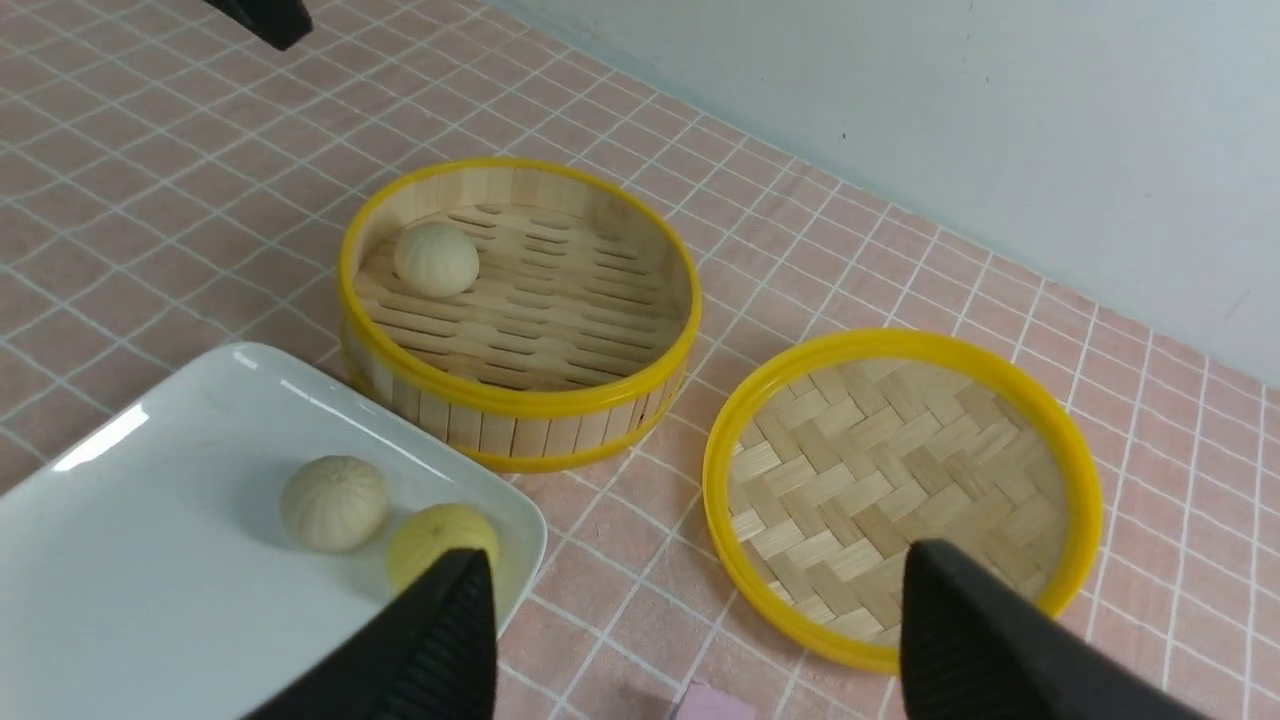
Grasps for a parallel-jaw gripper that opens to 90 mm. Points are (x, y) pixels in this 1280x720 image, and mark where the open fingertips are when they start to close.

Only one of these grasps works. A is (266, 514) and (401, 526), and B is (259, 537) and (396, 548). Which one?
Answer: A

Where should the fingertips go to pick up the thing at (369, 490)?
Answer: [[261, 529], [409, 507]]

